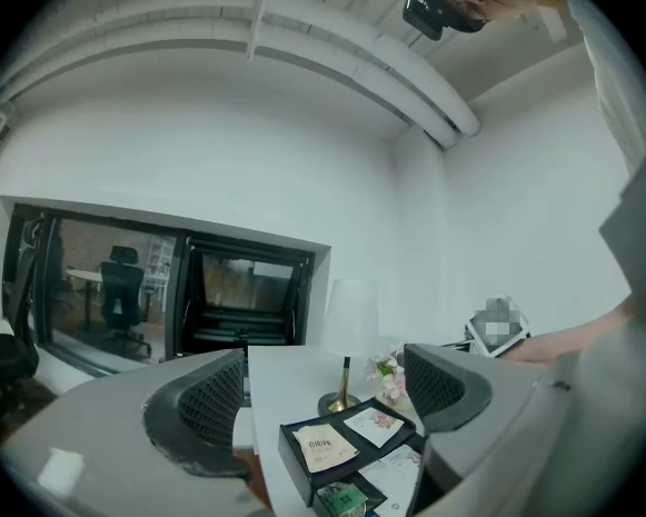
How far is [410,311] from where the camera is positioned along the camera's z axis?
1.051m

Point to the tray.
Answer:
(295,456)

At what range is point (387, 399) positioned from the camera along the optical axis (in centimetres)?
39.4

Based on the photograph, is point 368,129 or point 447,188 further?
point 368,129

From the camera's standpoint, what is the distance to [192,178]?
732mm

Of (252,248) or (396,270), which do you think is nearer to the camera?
(252,248)

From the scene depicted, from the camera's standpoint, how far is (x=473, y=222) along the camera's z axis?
90.7 centimetres

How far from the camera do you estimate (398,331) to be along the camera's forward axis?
1106 millimetres

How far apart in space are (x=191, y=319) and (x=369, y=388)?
1307 mm

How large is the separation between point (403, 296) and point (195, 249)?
4.812 ft

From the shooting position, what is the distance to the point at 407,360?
8.0 centimetres

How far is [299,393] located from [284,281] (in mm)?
1083

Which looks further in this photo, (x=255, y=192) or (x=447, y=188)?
(x=447, y=188)

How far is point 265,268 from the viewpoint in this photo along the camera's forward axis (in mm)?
1369

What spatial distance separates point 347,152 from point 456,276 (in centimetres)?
119.5

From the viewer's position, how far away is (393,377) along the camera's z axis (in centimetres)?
36.9

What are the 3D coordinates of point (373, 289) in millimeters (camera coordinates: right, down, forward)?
(120, 75, 389)

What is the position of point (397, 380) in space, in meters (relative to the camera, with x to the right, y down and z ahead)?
(0.194, 0.316, 0.356)
